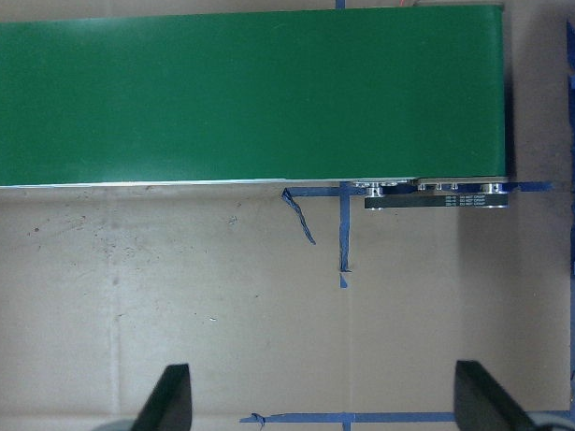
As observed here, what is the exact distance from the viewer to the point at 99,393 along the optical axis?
0.47 metres

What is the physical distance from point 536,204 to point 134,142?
1.332ft

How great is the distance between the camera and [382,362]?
46.1 cm

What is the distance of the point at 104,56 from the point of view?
0.39m

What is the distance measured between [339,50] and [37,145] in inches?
11.28

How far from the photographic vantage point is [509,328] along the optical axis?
0.46m

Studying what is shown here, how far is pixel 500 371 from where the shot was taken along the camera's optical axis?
0.46 m

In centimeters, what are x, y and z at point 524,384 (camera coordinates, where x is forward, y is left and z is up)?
(45.7, -25.0, -17.9)

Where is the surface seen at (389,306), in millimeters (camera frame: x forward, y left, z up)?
(460, -108, -96)

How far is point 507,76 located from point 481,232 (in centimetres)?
16.4

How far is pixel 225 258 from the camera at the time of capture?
46.5 centimetres

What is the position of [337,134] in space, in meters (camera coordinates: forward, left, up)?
(0.389, -0.045, 0.073)

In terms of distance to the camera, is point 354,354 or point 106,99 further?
point 354,354

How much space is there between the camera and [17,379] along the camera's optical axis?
0.47 m

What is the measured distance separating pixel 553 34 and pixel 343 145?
26.5cm

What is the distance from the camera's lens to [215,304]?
0.47 m

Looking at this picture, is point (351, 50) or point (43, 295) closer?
point (351, 50)

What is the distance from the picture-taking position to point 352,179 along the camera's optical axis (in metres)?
0.39

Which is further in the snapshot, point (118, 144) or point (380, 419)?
point (380, 419)

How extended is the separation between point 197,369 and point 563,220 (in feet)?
1.37

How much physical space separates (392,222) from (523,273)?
0.15 m
